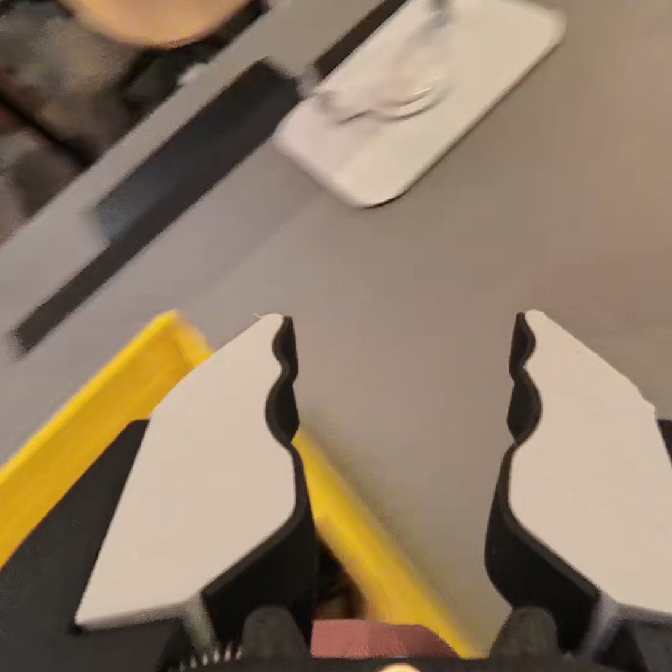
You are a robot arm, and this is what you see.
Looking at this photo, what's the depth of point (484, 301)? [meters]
0.319 meters
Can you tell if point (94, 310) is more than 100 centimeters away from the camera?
no
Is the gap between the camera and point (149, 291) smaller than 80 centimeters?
yes
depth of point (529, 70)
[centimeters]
38.6 centimeters
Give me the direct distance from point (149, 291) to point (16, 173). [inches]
89.0 inches
